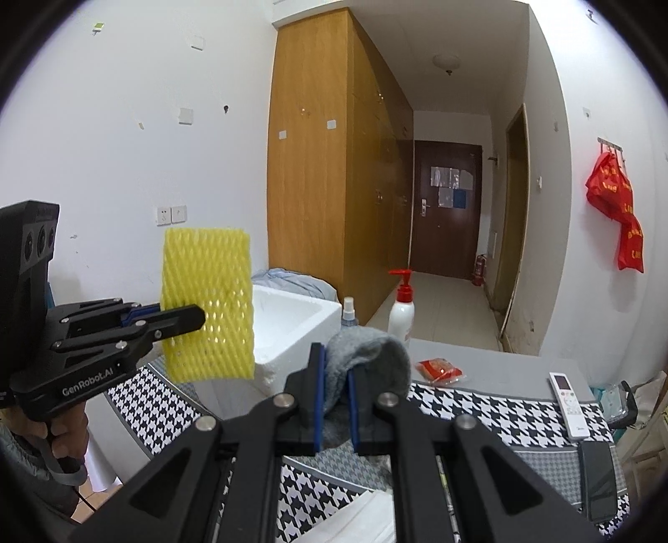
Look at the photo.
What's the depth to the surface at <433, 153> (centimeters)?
about 324 centimeters
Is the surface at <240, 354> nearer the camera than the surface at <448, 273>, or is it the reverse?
the surface at <240, 354>
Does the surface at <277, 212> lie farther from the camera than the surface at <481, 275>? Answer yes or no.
no
